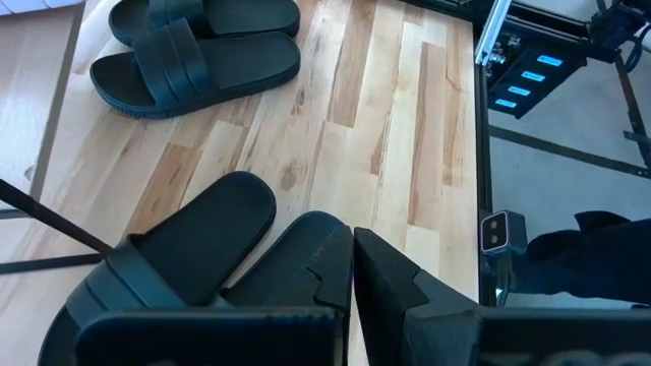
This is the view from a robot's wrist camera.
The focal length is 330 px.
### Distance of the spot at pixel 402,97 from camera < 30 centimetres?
no

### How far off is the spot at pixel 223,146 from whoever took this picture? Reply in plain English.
It's 41.3 centimetres away.

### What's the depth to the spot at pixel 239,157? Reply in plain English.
Roughly 41.3 centimetres.

